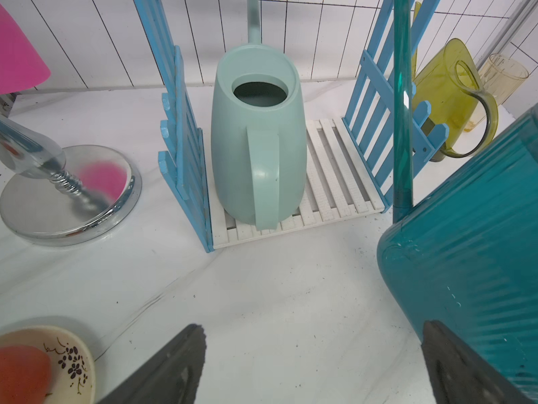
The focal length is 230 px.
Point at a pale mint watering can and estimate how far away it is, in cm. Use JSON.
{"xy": [259, 152], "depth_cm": 19.9}
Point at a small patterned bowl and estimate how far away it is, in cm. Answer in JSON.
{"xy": [71, 389], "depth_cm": 21.9}
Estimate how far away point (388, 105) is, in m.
0.34
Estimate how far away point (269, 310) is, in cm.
28.6
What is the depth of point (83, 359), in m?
0.23
